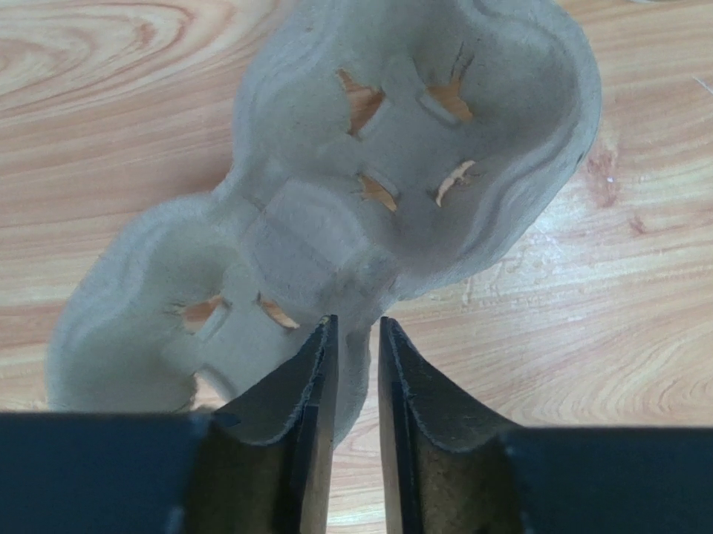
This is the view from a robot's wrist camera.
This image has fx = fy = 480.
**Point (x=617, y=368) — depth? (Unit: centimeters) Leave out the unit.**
23.8

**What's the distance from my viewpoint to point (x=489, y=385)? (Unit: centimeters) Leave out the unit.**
24.0

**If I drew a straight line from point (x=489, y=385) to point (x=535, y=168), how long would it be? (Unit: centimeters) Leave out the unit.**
12.8

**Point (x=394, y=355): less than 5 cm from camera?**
No.

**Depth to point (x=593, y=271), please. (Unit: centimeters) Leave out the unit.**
22.4

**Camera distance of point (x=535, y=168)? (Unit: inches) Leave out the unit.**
5.9

